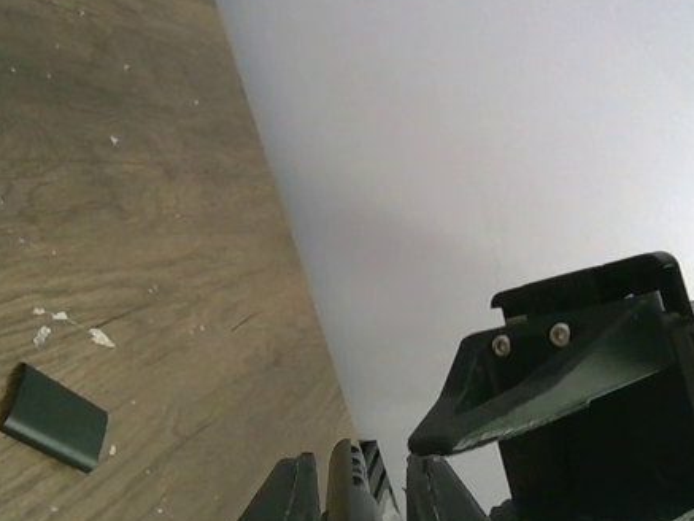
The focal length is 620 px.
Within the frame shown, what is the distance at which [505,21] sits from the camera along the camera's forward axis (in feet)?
2.507

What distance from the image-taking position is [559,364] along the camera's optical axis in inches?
6.12

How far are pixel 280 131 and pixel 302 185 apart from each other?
7.8 cm

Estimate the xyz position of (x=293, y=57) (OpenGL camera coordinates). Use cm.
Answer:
(-7.1, 26.7, -82.4)

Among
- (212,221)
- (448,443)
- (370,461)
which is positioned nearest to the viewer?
(370,461)

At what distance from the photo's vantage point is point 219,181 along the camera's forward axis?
0.647 metres

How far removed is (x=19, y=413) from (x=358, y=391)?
0.585m

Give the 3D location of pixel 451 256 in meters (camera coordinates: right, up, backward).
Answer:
(0.138, 0.005, -0.816)

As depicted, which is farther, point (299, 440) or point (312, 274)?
point (312, 274)

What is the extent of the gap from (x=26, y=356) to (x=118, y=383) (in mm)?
75

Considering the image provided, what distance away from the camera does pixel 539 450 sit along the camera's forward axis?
7.73 inches

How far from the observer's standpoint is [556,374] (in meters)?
0.151

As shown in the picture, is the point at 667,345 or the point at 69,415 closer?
the point at 667,345

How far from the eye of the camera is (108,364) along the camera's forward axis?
1.329 ft

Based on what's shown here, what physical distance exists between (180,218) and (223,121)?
0.623ft

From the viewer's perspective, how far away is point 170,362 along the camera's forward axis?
0.471m

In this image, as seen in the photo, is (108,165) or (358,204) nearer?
(108,165)

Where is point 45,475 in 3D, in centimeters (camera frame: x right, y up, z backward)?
(-16.2, -11.5, -33.2)

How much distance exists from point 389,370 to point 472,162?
300 mm

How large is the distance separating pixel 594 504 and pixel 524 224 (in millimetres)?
638

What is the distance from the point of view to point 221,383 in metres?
0.531

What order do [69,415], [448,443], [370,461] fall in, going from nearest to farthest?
1. [370,461]
2. [448,443]
3. [69,415]

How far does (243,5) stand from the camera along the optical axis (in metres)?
0.829
